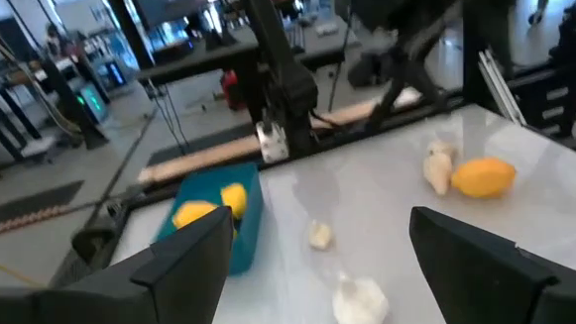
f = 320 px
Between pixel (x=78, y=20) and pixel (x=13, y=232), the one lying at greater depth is pixel (x=78, y=20).
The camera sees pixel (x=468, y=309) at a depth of 7.6 centimetres.
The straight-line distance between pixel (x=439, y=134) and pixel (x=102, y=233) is 61.8 centimetres.
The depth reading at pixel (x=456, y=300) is 8.0 centimetres.
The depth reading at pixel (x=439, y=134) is 57.9 centimetres.
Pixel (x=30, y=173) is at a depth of 345.3 centimetres.
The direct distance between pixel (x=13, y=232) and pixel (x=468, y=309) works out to 322.6 centimetres.
